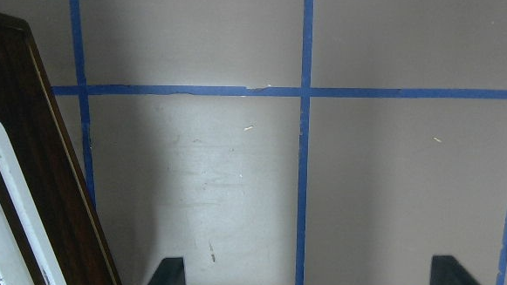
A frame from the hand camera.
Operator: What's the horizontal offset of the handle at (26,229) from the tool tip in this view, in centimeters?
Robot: Roughly 19.5 cm to the left.
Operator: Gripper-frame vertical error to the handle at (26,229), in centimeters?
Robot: The gripper should go 3.4 cm down.
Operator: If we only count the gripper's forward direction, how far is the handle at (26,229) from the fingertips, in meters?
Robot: The handle at (26,229): 0.126 m.
